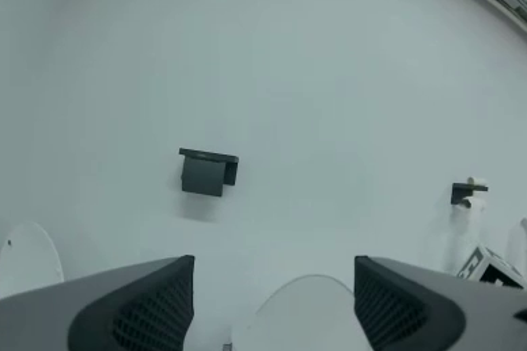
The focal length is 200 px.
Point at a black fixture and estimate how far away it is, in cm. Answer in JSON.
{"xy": [205, 171], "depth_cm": 59.8}
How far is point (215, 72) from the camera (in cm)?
71.5
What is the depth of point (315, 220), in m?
0.71
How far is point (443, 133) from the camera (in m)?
0.77
